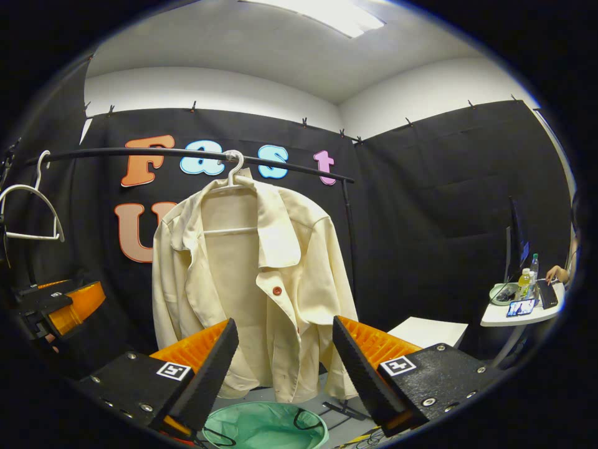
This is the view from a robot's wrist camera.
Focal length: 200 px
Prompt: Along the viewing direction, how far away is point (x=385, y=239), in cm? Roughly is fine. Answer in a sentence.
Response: Point (x=385, y=239) lies at roughly 148 cm from the camera.

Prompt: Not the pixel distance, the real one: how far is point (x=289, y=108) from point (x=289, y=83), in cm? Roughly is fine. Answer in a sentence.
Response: Measured in 3D, the distance from point (x=289, y=108) to point (x=289, y=83) is 61 cm.

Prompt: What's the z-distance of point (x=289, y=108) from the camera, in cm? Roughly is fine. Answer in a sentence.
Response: Point (x=289, y=108) lies at roughly 222 cm from the camera.

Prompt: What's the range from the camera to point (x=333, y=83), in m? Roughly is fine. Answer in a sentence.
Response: Point (x=333, y=83) sits 2.21 m from the camera.

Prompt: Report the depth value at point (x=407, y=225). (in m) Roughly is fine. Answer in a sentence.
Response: The distance between the lens and point (x=407, y=225) is 1.34 m.

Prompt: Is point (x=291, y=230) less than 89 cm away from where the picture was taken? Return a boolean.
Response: true

